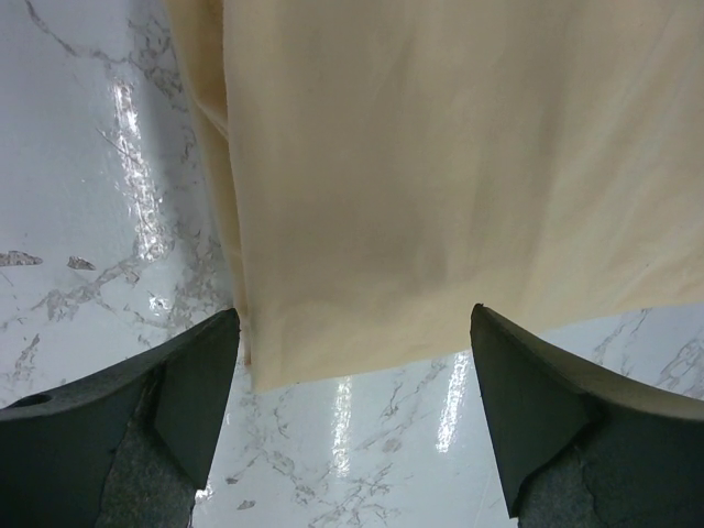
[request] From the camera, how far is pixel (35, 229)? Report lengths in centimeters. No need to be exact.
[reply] 15 centimeters
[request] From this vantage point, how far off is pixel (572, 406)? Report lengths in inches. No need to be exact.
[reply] 3 inches
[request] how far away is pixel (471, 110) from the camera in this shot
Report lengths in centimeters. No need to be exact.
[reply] 17 centimeters
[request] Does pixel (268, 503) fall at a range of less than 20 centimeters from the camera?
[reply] no
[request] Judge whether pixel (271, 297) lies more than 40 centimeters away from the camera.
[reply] no
